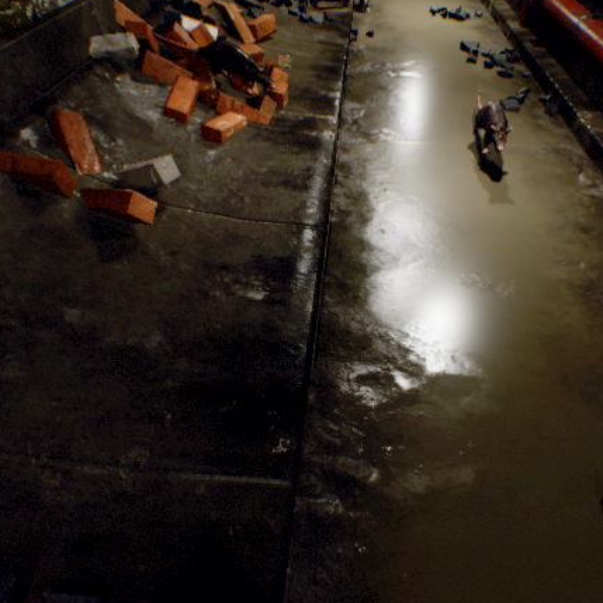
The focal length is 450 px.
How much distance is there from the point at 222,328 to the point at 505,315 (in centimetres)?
116

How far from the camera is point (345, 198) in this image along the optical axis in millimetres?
2573

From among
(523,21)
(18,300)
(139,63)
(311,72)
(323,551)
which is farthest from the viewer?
(523,21)

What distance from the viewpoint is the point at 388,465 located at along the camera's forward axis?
4.49 feet

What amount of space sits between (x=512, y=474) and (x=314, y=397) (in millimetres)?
708

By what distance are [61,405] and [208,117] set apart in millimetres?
2037

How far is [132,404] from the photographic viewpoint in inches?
55.8

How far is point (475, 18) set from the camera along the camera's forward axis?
546 centimetres

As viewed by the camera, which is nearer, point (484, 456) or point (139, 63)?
point (484, 456)

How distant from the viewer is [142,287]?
1788 millimetres

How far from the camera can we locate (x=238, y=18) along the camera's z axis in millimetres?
3863

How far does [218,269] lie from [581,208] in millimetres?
2003

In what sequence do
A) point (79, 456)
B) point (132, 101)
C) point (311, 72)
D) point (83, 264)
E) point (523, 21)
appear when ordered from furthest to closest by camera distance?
1. point (523, 21)
2. point (311, 72)
3. point (132, 101)
4. point (83, 264)
5. point (79, 456)

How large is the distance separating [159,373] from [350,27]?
463 centimetres

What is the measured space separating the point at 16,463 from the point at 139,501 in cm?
34

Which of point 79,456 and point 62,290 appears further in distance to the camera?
point 62,290

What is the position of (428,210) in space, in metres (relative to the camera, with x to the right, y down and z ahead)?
(0.71, -0.49, 2.45)

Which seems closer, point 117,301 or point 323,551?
point 323,551

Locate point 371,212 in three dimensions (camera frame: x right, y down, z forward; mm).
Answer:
(394, -468, 2455)

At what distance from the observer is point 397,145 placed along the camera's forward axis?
305 centimetres

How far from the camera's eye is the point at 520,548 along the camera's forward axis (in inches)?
45.1

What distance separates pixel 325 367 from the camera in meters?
1.68

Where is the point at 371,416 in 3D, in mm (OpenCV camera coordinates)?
(249, 403, 1509)
